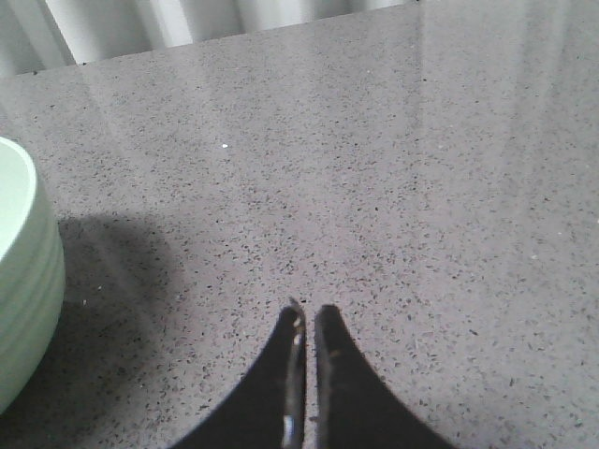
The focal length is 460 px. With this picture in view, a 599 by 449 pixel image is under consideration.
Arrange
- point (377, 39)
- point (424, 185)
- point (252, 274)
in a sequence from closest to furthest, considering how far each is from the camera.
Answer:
point (252, 274) < point (424, 185) < point (377, 39)

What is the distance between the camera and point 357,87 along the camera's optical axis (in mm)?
429

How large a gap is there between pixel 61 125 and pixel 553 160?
443 millimetres

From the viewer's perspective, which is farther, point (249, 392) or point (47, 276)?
point (47, 276)

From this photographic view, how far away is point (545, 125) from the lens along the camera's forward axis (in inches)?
13.50

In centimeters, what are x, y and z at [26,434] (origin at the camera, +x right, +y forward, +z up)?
(-13.5, 22.5, -10.7)

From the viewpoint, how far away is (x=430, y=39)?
480mm

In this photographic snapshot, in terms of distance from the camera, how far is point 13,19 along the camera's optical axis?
1.902 feet

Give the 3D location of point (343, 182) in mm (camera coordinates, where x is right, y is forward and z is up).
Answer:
(29, 329, 23)

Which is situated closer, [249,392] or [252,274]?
[249,392]

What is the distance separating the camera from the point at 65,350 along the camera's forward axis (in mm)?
259

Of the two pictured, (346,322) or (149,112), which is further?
(149,112)

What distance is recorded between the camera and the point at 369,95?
414mm

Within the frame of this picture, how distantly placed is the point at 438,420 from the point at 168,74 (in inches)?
17.88

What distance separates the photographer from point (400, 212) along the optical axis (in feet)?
0.978

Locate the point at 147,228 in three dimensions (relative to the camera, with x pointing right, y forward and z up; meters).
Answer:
(-0.110, 0.325, -0.010)

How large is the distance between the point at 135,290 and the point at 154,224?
0.194ft

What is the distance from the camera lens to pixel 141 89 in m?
0.500

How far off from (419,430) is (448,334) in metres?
0.177

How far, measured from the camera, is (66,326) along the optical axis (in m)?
0.271

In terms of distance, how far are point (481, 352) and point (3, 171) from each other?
10.48 inches

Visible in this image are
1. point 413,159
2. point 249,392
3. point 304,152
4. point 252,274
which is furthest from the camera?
point 304,152

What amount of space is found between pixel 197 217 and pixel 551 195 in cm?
23.4
